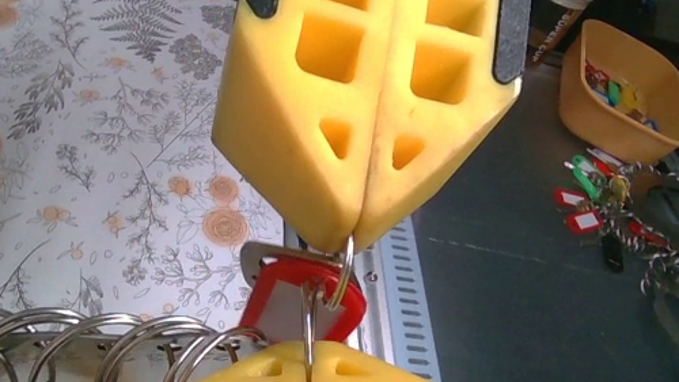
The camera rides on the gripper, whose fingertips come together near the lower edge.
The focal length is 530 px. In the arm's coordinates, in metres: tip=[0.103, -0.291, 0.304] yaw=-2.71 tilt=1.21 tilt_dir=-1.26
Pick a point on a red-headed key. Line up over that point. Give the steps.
Red-headed key: pixel (262, 302)
Where the gripper would land: below the picture
Offset right in the picture ≈ -0.013 m
Offset up in the picture ≈ 0.001 m
Picture right, in the arm's axes = (cos(yaw), sin(yaw)) = (cos(-2.71), sin(-2.71)) = (-0.908, -0.418)
Picture up, in the arm's axes = (-sin(yaw), cos(yaw)) = (0.418, -0.908)
Move = offset right × picture right + offset up × picture up = -0.013 × (-0.908, -0.418) + 0.001 × (0.418, -0.908) = (0.012, 0.005) m
Goal = tip + move = (0.103, -0.291) + (0.012, 0.005) = (0.115, -0.286) m
Length of the move = √(0.012² + 0.005²) = 0.013 m
Already lined up (within 0.02 m)? 0.013 < 0.02, so yes
